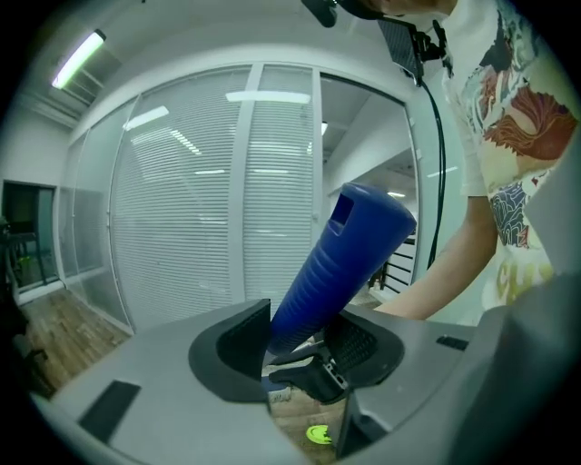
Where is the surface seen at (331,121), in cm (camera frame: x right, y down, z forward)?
(84.2, -264.4, 262.0)

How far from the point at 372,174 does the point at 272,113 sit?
2.651 metres

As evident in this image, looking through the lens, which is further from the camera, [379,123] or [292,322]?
[379,123]

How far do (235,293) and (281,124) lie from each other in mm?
1110

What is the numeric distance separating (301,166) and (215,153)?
0.547 m

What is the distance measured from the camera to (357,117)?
7.669 ft

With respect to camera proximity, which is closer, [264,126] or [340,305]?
[340,305]

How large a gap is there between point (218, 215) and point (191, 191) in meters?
0.253

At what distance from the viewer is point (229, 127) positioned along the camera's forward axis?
0.702m

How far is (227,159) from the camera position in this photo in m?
0.722

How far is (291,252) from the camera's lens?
31.82 inches

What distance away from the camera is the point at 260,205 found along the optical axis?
0.766 m

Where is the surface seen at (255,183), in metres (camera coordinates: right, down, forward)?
(-0.234, -0.296, 0.751)

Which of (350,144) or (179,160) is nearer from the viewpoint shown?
(179,160)

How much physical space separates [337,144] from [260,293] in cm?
433.0

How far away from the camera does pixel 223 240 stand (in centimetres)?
75.9

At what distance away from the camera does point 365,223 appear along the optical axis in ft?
0.181

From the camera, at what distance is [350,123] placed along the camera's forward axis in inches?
102.46

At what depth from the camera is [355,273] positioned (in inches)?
2.44

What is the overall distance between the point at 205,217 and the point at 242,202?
10.12 inches

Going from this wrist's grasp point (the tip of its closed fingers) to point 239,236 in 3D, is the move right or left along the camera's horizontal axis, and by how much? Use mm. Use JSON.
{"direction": "left", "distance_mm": 334}

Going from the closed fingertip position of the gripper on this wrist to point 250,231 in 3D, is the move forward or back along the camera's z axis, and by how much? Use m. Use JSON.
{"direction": "forward", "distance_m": 0.660}

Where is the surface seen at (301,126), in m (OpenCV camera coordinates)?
(0.038, -0.689, 0.747)

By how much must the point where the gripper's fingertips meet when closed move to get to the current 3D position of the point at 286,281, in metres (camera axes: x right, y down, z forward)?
(-0.066, 0.246, 0.710)

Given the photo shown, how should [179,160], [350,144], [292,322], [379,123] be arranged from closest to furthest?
[292,322], [179,160], [379,123], [350,144]

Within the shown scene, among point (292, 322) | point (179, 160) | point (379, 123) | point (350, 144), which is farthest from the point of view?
point (350, 144)

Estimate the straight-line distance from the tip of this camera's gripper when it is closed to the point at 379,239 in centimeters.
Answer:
8.0
